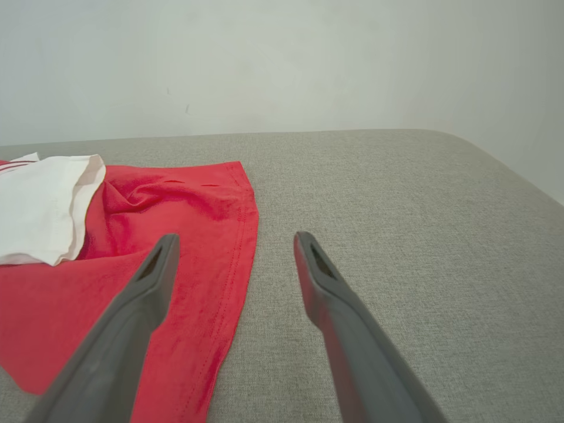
In camera coordinates, pixel <530, 104> has a depth of 64.0 cm.
From the viewpoint of this photo, pixel <383, 16> is 54.6 cm away.
For pixel <20, 219> versus pixel <483, 174>, the deeper object is pixel <483, 174>.
Checking pixel <261, 193> against pixel <48, 369>, the one with less depth is pixel <48, 369>.
The depth at pixel <86, 76> is 54.9 cm.
As the crow flies, pixel <383, 16> to pixel <530, 104> is 36.6 cm.
In the real scene, pixel <20, 219> and pixel <261, 193> are separated by 20.9 cm, point to point.
